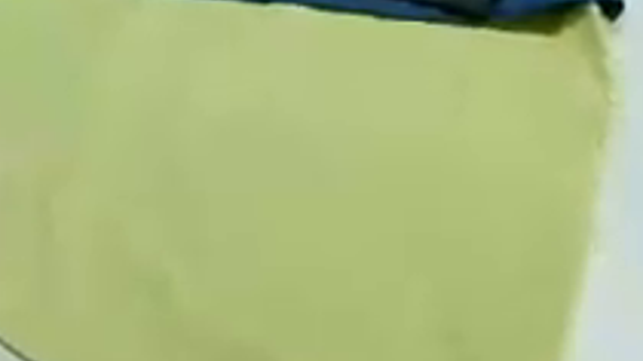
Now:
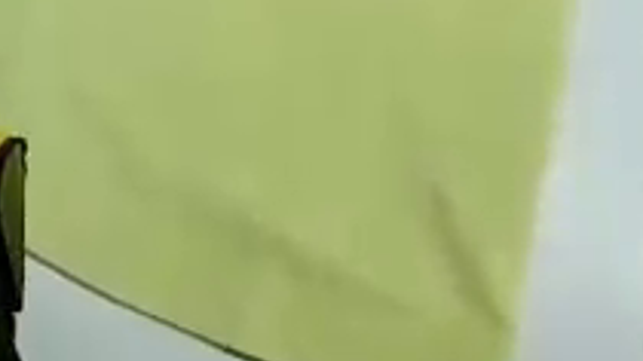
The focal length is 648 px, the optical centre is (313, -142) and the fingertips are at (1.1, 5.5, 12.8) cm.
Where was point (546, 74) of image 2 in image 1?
[572, 254]
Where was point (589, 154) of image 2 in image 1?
[610, 324]
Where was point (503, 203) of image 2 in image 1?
out of view
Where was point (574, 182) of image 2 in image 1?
[595, 345]
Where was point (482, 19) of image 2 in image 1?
[513, 204]
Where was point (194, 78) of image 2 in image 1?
[235, 236]
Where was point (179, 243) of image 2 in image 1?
out of view
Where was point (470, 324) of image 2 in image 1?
out of view
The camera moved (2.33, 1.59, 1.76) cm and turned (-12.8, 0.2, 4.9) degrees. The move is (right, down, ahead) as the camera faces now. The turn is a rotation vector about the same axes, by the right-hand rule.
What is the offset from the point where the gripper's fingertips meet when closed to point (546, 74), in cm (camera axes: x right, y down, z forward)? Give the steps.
Same point in image 1: (572, 254)
Lens distortion: too large to triangulate
Depth by eye ≈ 19.4 cm
Right of the camera ≈ 7.6 cm
Down from the camera ≈ 7.1 cm
From the fingertips = (right, down, depth) - fingertips = (7.6, 7.1, 19.4) - (1.1, 5.5, 12.8) = (6.5, 1.6, 6.6) cm
Between the fingers? no
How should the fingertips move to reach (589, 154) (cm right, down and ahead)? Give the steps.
Same point in image 1: (610, 324)
Lens distortion: too large to triangulate
Depth by eye ≈ 17.1 cm
Right of the camera ≈ 8.4 cm
Down from the camera ≈ 9.1 cm
From the fingertips = (right, down, depth) - fingertips = (8.4, 9.1, 17.1) - (1.1, 5.5, 12.8) = (7.3, 3.6, 4.3) cm
Between the fingers? no
